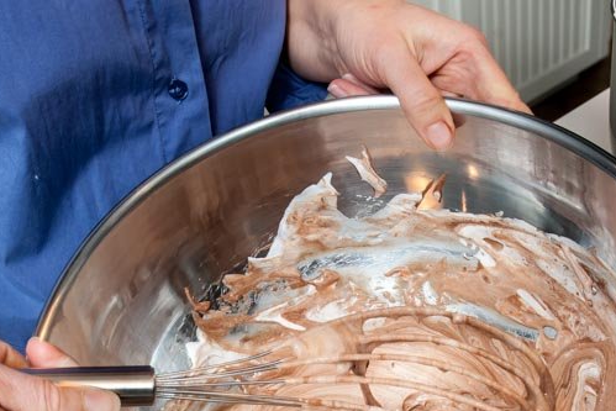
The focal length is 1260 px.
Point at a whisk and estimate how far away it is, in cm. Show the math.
Position in the image: (352, 370)
Edges: (26, 370), (548, 385)
Apparent size = sqrt((548 - 26)**2 + (385 - 370)**2) = 522 px
Physical size ~ 27.8 cm
Depth = focal length * physical size / apparent size = 1260 * 27.8 / 522 = 67.1 cm
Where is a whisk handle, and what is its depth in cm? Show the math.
Position in the image: (106, 380)
Edges: (22, 369), (154, 388)
Apparent size = sqrt((154 - 22)**2 + (388 - 369)**2) = 133 px
Physical size ~ 5.6 cm
Depth = focal length * physical size / apparent size = 1260 * 5.6 / 133 = 53.1 cm
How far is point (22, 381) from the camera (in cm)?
50.6
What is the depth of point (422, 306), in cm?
71.4
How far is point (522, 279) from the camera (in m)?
0.683
